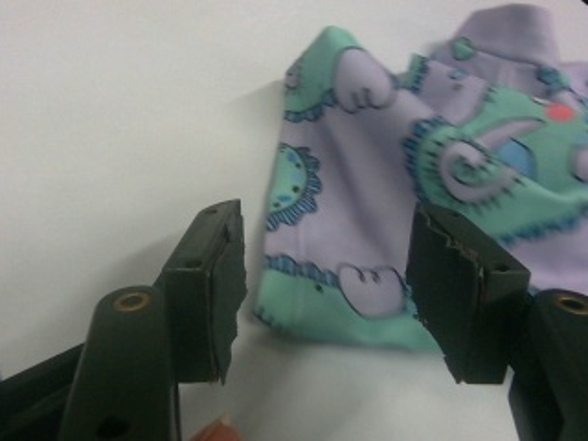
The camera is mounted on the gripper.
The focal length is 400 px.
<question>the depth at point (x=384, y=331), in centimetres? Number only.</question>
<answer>12.5</answer>
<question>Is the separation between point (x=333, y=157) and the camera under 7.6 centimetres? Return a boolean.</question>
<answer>False</answer>
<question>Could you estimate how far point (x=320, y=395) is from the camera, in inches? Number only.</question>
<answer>4.5</answer>
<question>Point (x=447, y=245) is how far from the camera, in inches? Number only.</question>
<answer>3.3</answer>
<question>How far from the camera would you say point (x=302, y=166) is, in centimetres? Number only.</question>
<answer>13.7</answer>
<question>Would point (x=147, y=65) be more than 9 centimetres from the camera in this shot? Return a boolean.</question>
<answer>True</answer>
